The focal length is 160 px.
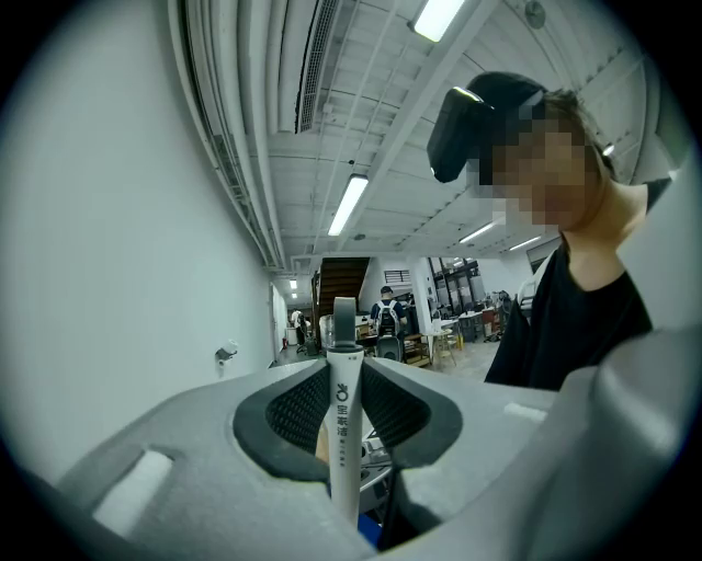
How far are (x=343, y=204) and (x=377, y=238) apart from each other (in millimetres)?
2000

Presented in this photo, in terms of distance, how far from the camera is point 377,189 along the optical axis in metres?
2.142

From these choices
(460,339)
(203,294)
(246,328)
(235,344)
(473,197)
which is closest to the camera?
(203,294)

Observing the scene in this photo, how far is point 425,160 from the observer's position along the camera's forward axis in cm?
167.0

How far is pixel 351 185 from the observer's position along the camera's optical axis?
62.47 inches

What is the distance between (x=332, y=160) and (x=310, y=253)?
7.619 feet

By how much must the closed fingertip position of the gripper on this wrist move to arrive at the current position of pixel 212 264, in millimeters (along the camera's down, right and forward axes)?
(-169, -1237, 1163)

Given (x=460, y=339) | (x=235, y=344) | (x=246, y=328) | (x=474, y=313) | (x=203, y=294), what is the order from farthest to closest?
(x=474, y=313)
(x=460, y=339)
(x=246, y=328)
(x=235, y=344)
(x=203, y=294)

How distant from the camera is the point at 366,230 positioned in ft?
9.965

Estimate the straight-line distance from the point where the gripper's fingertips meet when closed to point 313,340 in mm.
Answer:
4745

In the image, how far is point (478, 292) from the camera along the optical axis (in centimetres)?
436.5

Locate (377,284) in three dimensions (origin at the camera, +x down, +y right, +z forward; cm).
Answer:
(18.4, 81.2, 424.0)

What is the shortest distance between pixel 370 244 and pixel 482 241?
3383mm

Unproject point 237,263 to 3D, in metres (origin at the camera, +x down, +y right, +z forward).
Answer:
(-0.182, -1.437, 1.954)

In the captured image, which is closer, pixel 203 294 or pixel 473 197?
pixel 203 294

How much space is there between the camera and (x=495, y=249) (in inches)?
166.21

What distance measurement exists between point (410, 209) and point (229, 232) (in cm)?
278.7

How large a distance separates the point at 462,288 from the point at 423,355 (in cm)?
259.8

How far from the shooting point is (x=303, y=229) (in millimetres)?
2942

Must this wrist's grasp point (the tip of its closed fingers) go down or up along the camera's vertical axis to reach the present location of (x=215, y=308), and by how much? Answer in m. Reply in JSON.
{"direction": "down", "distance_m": 0.235}

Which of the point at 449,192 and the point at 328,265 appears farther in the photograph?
the point at 328,265

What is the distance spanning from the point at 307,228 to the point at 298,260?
96.0 centimetres

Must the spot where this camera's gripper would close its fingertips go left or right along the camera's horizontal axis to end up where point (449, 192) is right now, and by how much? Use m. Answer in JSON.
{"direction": "right", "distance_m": 1.662}

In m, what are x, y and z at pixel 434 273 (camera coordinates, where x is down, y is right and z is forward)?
(-0.121, 2.744, 4.784)

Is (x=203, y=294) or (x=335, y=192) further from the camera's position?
(x=335, y=192)

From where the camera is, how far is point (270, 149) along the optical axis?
4.382 ft

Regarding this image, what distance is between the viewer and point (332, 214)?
2611 mm
